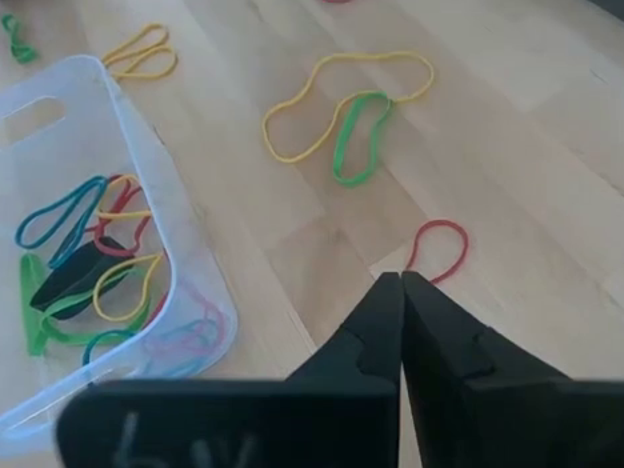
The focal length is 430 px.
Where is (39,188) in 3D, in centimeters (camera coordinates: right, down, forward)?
(-21.0, -3.5, 35.3)

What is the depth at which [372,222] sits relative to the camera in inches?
10.29

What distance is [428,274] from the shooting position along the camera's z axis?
23.7cm

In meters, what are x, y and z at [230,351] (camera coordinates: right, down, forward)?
(-0.046, 0.066, 0.250)

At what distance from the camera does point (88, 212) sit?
0.318 m

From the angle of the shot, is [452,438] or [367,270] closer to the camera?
[452,438]

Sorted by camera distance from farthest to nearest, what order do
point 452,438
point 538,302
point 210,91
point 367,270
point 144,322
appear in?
point 210,91 > point 144,322 > point 367,270 > point 538,302 > point 452,438

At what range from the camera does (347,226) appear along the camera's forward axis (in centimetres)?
26.5

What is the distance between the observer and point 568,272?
8.52 inches

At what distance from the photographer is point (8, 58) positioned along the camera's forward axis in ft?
1.485

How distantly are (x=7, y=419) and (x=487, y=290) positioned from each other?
0.221 m

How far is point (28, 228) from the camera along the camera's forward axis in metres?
0.334

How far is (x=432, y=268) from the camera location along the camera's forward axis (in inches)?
9.38

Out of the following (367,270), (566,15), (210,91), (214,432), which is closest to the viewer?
(214,432)

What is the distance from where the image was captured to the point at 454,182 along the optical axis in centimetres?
25.8

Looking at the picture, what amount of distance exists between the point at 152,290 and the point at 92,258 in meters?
0.040

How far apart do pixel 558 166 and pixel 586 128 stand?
3.3cm

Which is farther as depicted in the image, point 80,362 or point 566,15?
point 566,15

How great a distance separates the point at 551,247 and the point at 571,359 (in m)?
0.060

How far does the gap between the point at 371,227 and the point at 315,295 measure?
5.3 centimetres

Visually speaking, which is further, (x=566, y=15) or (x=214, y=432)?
(x=566, y=15)

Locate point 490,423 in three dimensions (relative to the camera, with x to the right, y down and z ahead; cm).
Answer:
(2.1, 2.2, 4.9)
